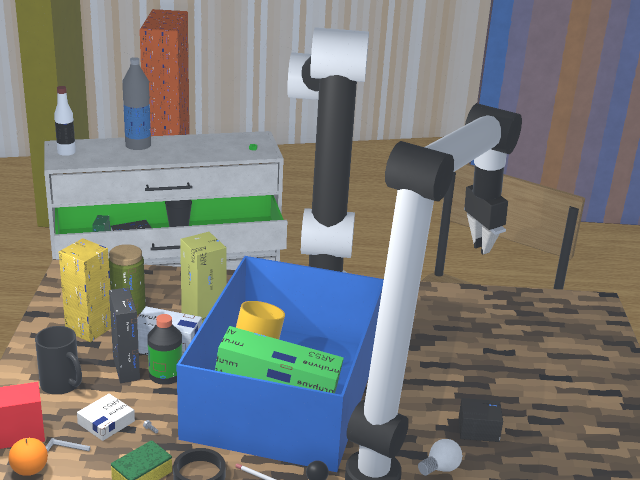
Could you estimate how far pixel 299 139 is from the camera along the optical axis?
5.09m

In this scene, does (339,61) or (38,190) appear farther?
(38,190)

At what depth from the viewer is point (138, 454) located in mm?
1742

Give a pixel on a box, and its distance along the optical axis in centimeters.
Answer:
(202, 273), 205.0 centimeters

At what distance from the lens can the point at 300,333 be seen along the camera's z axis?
2.15 metres

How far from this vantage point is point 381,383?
1643mm

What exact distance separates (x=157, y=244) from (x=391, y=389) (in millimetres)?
1754

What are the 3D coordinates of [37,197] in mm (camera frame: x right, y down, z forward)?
(-1172, -176, 4141)

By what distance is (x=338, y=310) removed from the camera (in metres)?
2.10

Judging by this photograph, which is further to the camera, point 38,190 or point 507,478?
point 38,190

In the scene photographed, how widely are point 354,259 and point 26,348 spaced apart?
219.1 cm

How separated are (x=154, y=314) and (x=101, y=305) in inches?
4.66

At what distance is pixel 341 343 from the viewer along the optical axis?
2124mm

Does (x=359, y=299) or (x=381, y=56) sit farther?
(x=381, y=56)

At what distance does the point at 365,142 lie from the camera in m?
5.16

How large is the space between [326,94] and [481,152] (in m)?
0.48

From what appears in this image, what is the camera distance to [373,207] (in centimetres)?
452.6

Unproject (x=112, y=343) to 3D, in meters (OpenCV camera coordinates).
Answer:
(-0.420, 0.210, 2.023)
